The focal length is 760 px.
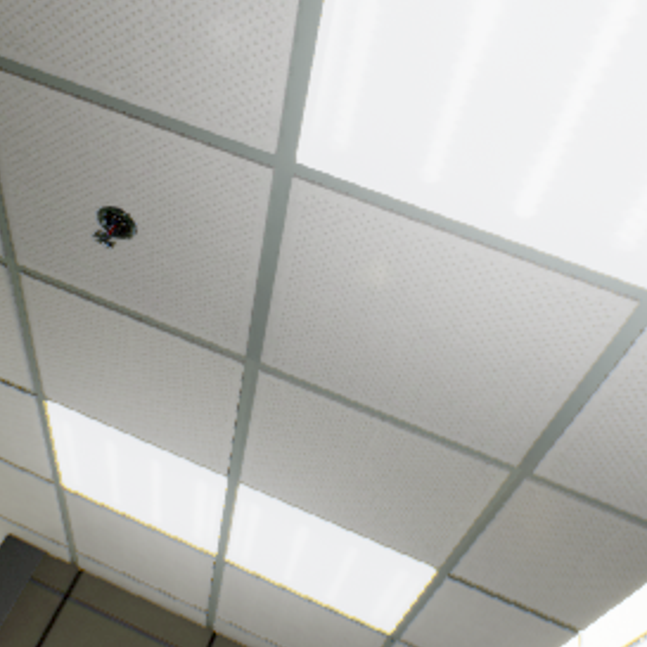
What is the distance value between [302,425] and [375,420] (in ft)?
1.13

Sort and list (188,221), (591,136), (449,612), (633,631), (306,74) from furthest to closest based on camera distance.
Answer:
(449,612) > (633,631) > (188,221) > (306,74) > (591,136)

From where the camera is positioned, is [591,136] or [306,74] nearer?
[591,136]

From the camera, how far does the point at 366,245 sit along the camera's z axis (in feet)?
7.01

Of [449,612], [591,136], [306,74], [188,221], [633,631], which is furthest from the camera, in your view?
[449,612]

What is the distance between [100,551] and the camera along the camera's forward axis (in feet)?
16.9

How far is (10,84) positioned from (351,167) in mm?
1052

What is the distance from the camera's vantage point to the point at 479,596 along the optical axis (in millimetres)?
3633

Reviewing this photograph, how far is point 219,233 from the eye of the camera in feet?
7.61

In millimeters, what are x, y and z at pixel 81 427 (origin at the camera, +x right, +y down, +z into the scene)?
(-1167, 460, 3813)

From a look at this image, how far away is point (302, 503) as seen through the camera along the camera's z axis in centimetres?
357

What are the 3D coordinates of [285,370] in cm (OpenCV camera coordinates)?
(-14, 14, 279)

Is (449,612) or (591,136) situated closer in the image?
(591,136)

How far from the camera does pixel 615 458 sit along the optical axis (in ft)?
8.23

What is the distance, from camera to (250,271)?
241 cm

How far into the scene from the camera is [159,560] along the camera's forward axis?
4.87 meters

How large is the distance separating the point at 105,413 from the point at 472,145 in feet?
7.95

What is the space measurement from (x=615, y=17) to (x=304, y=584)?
353 cm

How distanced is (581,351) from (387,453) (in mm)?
1014

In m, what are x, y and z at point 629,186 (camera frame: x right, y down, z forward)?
(0.69, -0.32, 1.69)

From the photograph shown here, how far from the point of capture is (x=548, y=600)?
3.43 m

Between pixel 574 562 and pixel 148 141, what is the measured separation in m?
2.24

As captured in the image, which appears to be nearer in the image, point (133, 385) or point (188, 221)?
point (188, 221)
